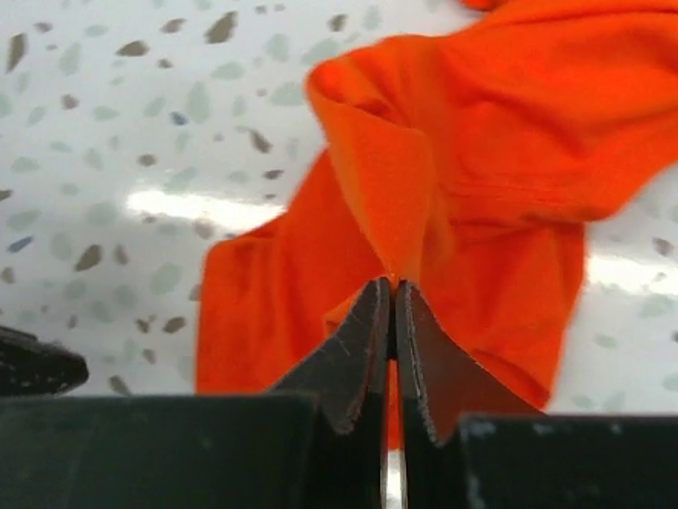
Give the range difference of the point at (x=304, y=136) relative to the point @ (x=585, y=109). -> 7.1 cm
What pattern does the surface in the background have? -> It has scattered brown, grey-green and bluish specks, like terrazzo.
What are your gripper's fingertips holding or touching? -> They appear to be pinching a fold of orange fabric.
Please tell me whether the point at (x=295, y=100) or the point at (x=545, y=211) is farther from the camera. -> The point at (x=295, y=100)
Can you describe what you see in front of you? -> A bright orange piece of fabric lies crumpled and folded on a shiny, speckled surface, running out of view at the upper right. My dark gripper jaws come in from the bottom and meet at the fabric. Part of a black object is also visible at the left edge.
